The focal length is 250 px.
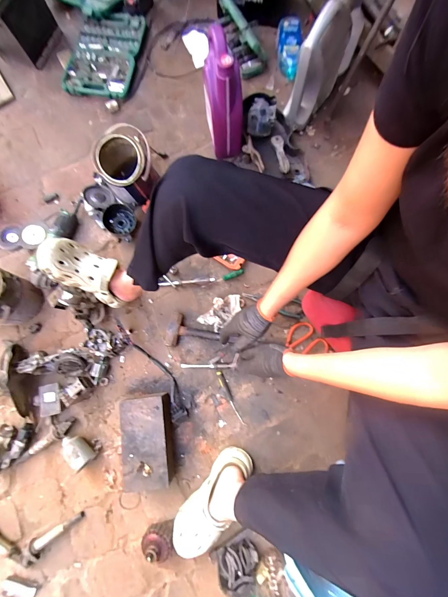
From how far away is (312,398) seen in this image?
73.4 cm

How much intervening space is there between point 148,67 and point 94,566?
1.557 m

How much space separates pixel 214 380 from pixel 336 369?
427 mm

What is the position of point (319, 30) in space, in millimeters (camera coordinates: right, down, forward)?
(253, -712, 662)

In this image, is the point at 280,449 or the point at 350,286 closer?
the point at 350,286

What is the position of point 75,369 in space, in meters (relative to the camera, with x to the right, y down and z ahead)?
(-0.420, 0.203, 0.734)

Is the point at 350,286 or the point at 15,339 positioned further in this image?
the point at 15,339

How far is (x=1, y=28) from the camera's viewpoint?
82.5 cm

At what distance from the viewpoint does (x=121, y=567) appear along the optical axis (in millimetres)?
668

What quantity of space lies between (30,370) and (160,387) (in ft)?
1.149

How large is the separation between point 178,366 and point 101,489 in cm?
37.8

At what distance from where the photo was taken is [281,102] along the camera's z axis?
92.8 centimetres

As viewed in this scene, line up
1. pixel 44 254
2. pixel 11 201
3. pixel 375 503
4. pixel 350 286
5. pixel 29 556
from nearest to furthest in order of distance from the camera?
pixel 375 503, pixel 350 286, pixel 44 254, pixel 29 556, pixel 11 201

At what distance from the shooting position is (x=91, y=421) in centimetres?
74.1

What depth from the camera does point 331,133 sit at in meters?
0.908

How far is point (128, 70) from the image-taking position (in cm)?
91.0

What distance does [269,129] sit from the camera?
33.29 inches

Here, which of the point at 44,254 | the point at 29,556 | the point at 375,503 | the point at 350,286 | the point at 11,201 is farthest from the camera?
the point at 11,201

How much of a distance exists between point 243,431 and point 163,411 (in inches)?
9.26

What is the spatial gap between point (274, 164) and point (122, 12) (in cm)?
80.3

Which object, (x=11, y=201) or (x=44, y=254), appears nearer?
(x=44, y=254)

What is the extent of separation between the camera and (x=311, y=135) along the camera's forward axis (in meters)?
0.903

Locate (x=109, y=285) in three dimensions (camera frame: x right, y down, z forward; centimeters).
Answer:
(-29.8, -3.5, 66.8)
